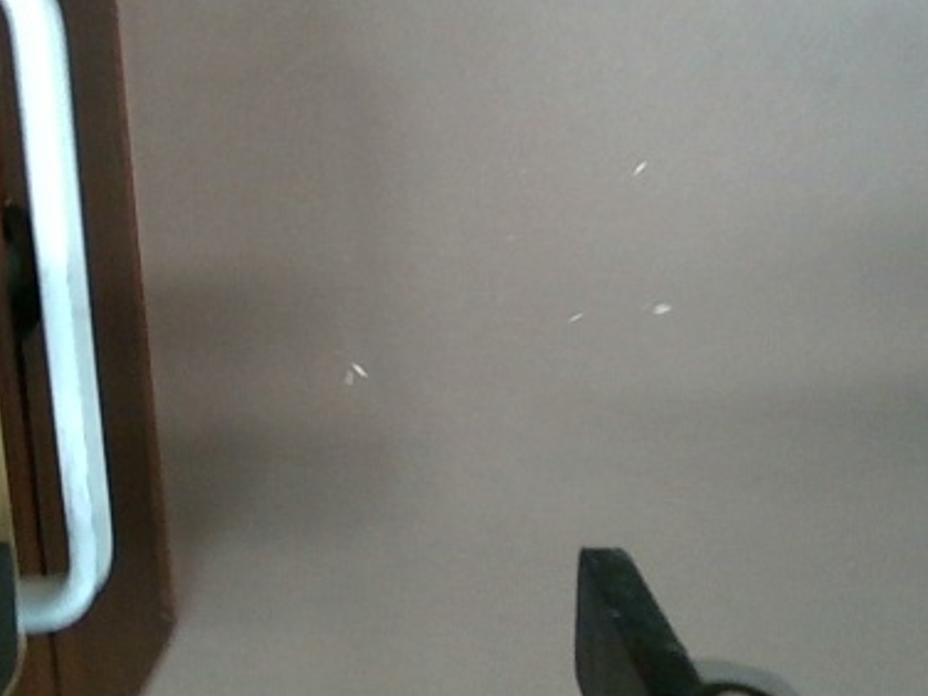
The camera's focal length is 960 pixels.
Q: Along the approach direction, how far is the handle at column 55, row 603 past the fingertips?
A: Something like 0.064 m.
